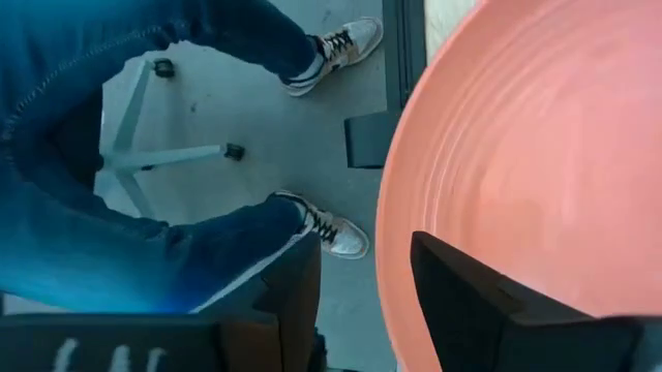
Input: does the point at (585, 235) sit further than 28 centimeters away from the lens
Output: No
Input: does the point at (176, 91) sit further than 200 centimeters away from the lens
Output: No
Input: does the point at (560, 14) sit further than 6 centimeters away from the lens
Output: Yes
Input: does the point at (508, 75) sit further than 30 centimeters away from the lens
Output: No
